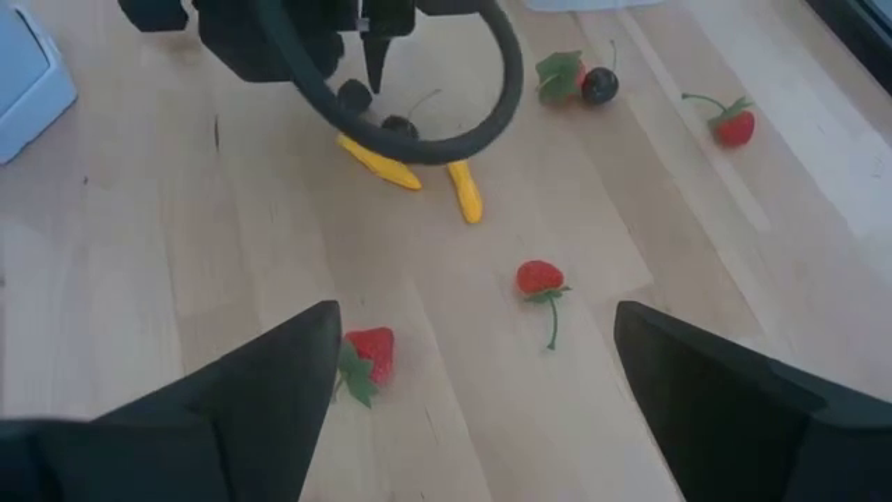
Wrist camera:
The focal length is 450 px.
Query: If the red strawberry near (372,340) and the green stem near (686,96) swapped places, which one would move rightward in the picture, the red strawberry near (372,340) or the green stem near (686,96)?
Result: The red strawberry
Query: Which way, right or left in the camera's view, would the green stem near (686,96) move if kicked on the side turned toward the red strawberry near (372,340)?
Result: Right
